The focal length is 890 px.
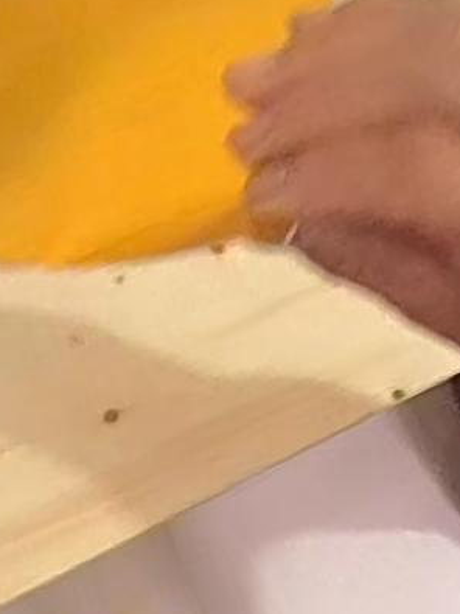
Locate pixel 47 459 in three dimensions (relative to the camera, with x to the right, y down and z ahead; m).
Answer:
(-0.089, 0.075, 0.441)

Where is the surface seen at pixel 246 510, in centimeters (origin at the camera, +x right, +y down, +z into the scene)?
(1.5, 18.6, 81.4)

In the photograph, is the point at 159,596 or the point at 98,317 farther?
the point at 159,596

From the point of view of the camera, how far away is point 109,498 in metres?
0.43

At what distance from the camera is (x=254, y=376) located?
1.462 feet

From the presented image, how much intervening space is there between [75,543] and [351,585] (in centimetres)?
45.5

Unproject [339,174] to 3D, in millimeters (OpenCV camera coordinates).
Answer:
(24, -28, 190)

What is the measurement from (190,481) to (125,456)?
34 mm

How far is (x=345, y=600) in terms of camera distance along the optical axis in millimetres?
814

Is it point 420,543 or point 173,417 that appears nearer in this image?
point 173,417

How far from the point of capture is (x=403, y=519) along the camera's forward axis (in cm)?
83.2

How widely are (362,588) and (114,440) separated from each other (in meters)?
0.46

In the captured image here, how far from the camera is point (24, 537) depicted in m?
0.43

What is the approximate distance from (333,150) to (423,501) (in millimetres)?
695

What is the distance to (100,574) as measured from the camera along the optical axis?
0.81 m

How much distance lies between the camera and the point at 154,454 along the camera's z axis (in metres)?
0.44

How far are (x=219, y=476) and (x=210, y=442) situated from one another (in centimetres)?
1.7

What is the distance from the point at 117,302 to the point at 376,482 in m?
0.45

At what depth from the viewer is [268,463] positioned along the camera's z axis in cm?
43.6

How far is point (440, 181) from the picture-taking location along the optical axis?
18.5 cm

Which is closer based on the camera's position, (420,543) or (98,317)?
(98,317)
